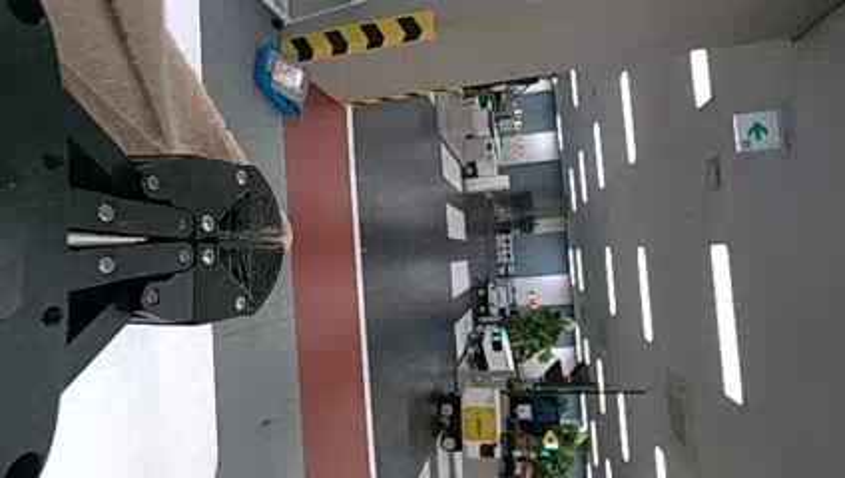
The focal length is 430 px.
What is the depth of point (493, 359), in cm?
692.0
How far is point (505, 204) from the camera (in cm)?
1072.6
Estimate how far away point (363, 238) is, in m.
3.262
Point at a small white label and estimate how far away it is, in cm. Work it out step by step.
Position in the image: (758, 134)
Edges: (756, 112), (759, 149)
Size in the image = √((759 − 756)² + (149 − 112)²) = 37 px
Real size ≈ 22.3 cm
Distance = focal length × real size / size in the image = 430 × 22.3 / 37 = 259.2 cm
